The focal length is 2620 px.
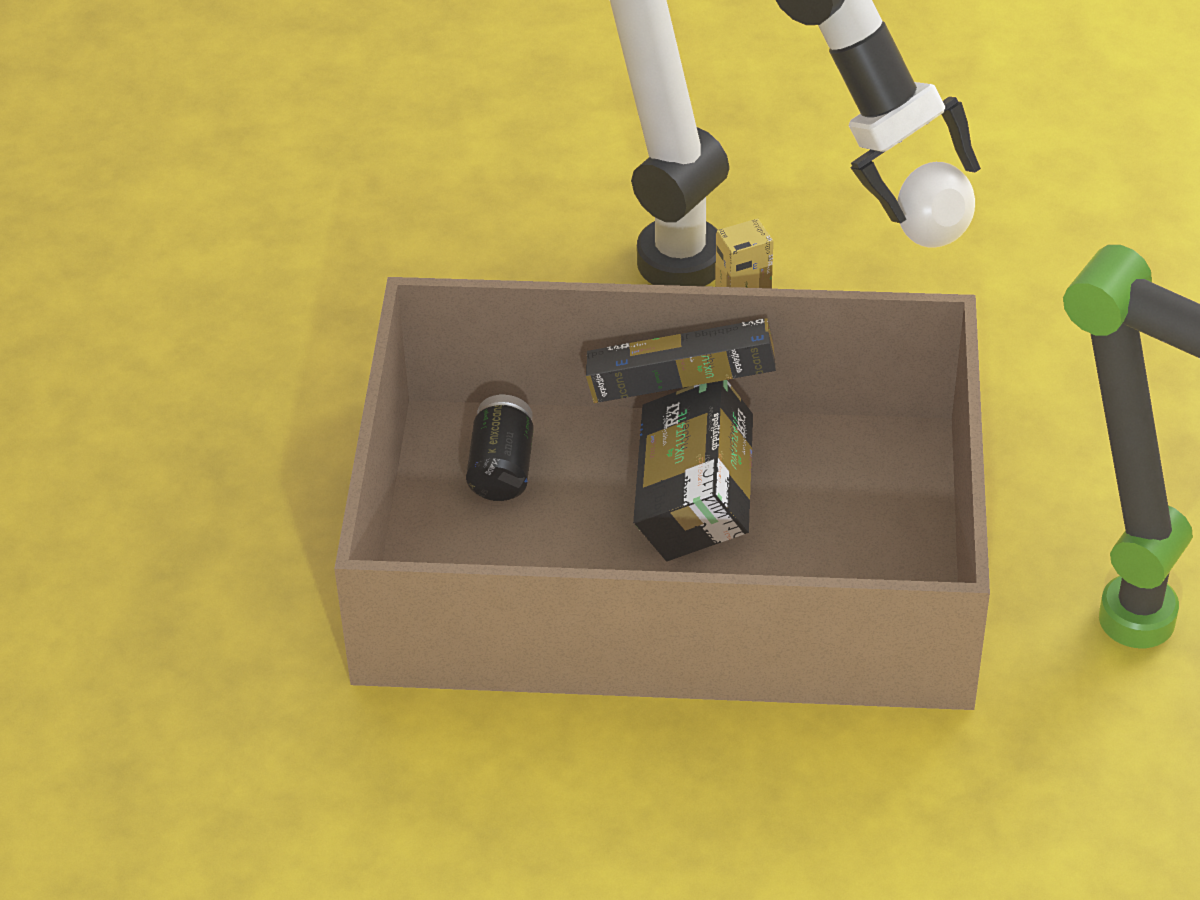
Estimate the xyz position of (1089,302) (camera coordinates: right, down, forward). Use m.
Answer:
(0.429, -0.129, 2.301)

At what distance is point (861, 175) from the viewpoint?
258.7cm

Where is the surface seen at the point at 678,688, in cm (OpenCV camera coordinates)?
(7.5, 22.8, 250.9)

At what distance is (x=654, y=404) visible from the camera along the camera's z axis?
2703mm

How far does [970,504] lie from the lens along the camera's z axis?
8.164 ft

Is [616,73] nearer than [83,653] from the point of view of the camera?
No

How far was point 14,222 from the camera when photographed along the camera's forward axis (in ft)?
9.922

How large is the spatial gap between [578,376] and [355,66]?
66.0 cm

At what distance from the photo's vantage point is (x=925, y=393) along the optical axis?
274.6 cm

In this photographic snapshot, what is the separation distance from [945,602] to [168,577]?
78.9 cm

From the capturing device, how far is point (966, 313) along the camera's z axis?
263.9 cm

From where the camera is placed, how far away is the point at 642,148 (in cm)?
309.5

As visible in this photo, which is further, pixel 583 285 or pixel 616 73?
pixel 616 73

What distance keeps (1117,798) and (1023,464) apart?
43.0 cm

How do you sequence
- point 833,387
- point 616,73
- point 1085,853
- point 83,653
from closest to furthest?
1. point 1085,853
2. point 83,653
3. point 833,387
4. point 616,73

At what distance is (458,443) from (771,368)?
13.65 inches

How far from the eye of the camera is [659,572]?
2406 mm
